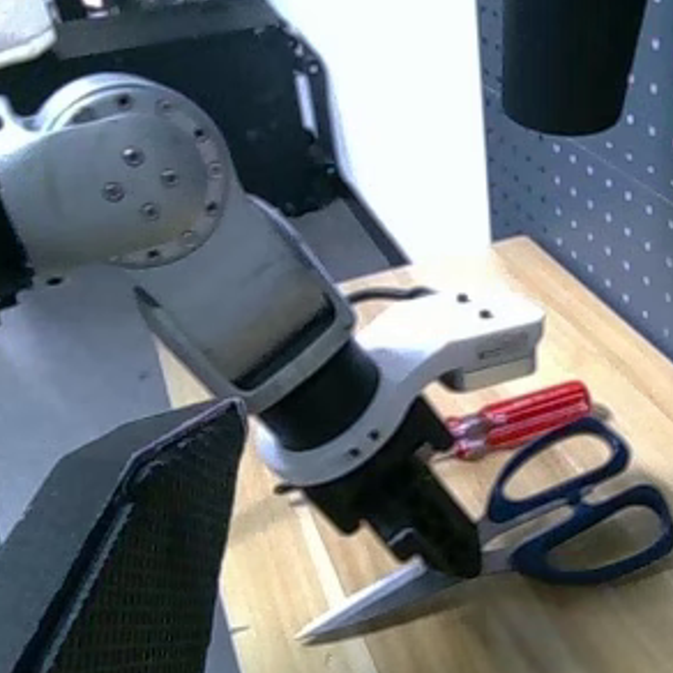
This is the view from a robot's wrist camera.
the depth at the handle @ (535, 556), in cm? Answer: The handle @ (535, 556) sits about 42.4 cm away.
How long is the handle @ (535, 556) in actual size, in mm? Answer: Best guess, 82 mm.
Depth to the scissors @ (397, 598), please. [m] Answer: Looks like 0.403 m.
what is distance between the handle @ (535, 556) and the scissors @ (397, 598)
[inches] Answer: roughly 2.7 in
